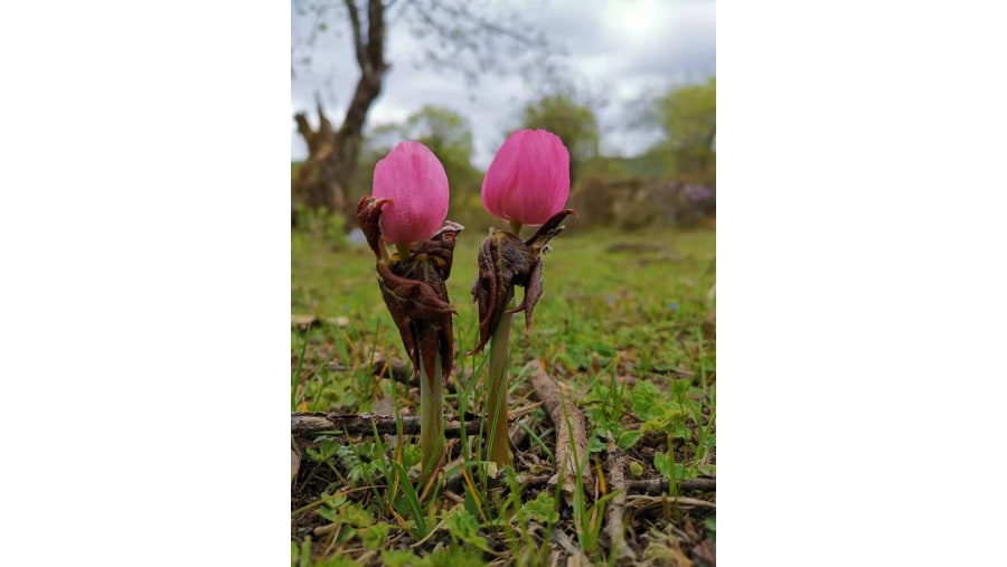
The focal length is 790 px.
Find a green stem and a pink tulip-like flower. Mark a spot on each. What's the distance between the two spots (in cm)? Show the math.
Green stem: pixel (499, 386), depth ≈ 36.3 cm
Pink tulip-like flower: pixel (411, 192), depth ≈ 33.3 cm
Difference in the image plane ≈ 9.4 cm
Depth difference = 36.3 − 33.3 = 3.0 cm
Distance = √(difference in the image plane² + depth difference²) = √(9.4² + 3.0²) = 9.9 cm
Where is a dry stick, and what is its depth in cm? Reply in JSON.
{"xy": [368, 424], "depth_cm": 40.1}
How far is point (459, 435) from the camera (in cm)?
40.5
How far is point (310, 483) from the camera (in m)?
0.381
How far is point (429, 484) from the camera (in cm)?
36.3
